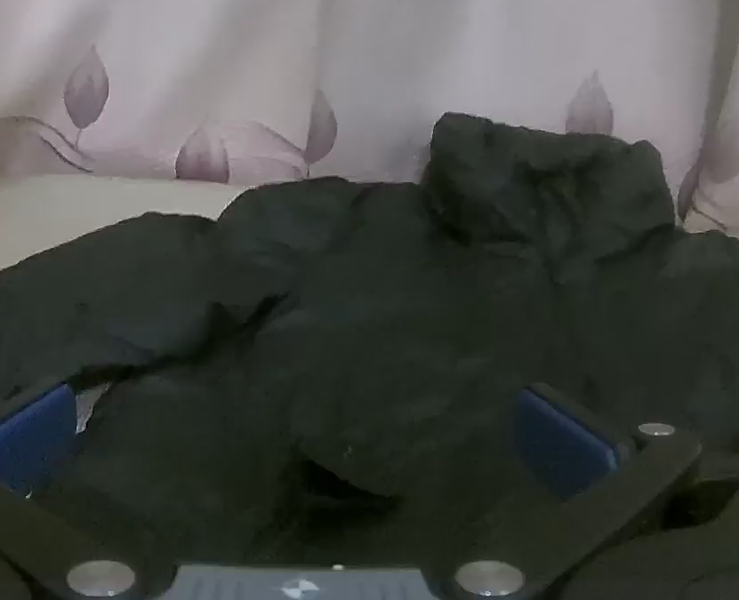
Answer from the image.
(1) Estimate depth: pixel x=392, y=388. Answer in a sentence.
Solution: The depth is 37cm.
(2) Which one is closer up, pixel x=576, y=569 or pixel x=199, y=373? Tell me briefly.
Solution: Pixel x=576, y=569, I think.
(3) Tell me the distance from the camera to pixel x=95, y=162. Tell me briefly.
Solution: About 66cm.
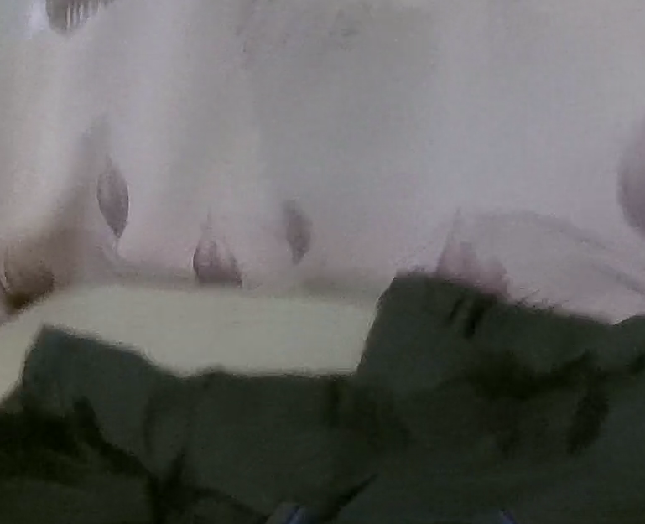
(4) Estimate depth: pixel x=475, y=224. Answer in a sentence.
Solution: The depth is 46cm.
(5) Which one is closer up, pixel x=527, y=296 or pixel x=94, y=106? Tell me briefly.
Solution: Pixel x=527, y=296, I think.
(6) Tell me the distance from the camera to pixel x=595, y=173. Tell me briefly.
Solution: About 40cm.
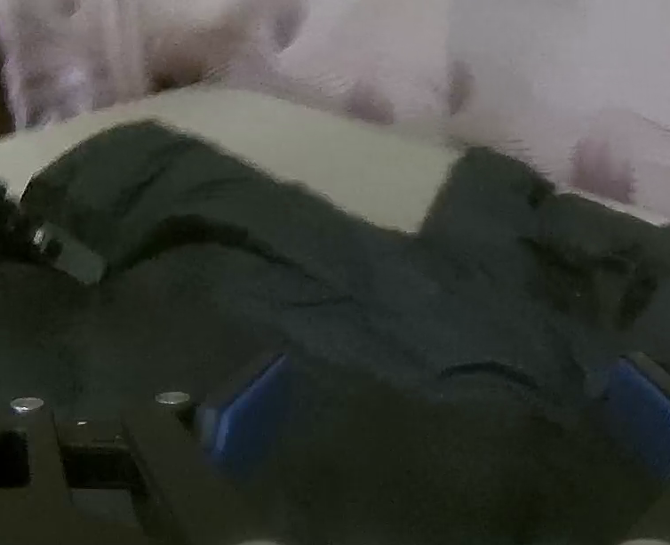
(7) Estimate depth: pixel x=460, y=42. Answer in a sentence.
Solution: The depth is 54cm.
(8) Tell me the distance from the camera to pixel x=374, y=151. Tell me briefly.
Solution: About 59cm.
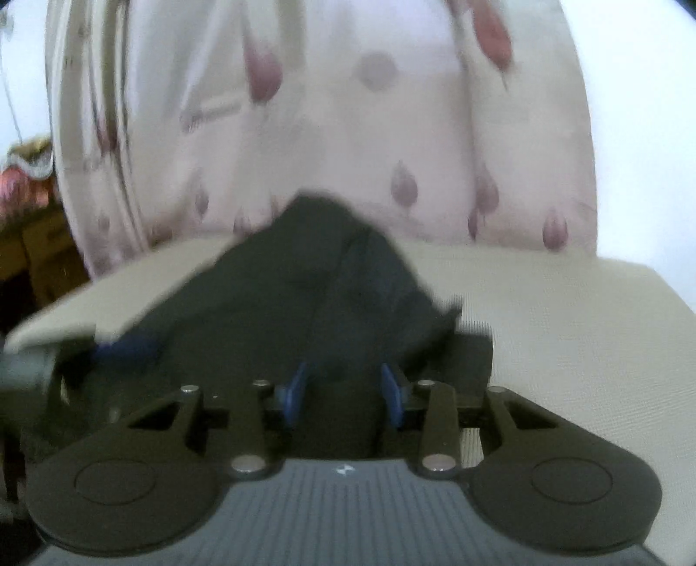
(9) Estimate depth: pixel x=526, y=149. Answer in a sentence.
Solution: The depth is 46cm.
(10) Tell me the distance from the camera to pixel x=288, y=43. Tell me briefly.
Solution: About 47cm.
